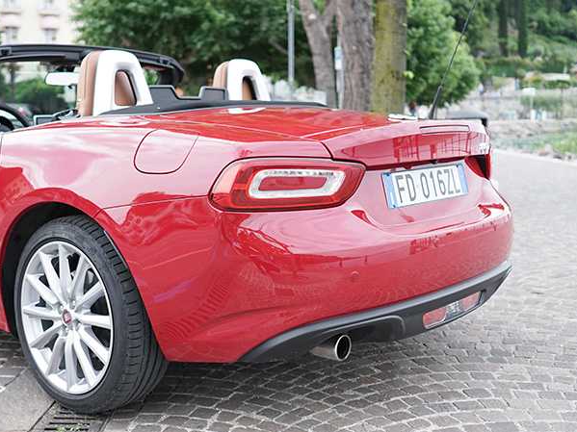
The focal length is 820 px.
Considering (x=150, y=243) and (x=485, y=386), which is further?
(x=485, y=386)

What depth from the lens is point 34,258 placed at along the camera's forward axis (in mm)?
2958

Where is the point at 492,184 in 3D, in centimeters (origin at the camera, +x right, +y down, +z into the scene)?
(86, -13, 352)

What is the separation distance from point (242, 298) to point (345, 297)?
0.32 metres

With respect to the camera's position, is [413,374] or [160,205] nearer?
[160,205]

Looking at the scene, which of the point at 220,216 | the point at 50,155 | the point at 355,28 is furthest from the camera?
the point at 355,28

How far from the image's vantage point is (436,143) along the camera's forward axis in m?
3.02

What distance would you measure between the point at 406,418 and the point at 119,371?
1.00 metres

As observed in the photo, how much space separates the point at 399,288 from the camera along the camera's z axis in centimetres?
268

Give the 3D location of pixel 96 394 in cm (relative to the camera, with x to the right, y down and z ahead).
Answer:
(-66, 61, 279)

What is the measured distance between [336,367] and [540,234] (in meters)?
4.60

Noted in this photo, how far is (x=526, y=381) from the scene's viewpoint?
3325 millimetres

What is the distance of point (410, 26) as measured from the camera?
29.7m

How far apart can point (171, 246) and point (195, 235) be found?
0.10 m

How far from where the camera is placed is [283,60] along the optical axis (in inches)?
1233

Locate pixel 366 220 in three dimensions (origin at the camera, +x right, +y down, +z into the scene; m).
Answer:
(0.24, 0.02, 2.61)

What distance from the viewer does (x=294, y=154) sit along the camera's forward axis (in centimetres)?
251

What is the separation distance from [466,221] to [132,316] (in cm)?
124

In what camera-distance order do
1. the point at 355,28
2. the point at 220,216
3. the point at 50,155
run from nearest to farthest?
1. the point at 220,216
2. the point at 50,155
3. the point at 355,28

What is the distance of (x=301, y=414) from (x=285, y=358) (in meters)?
0.45

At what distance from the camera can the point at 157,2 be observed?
2636 cm

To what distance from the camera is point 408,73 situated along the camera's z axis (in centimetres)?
972

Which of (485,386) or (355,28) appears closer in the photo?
(485,386)
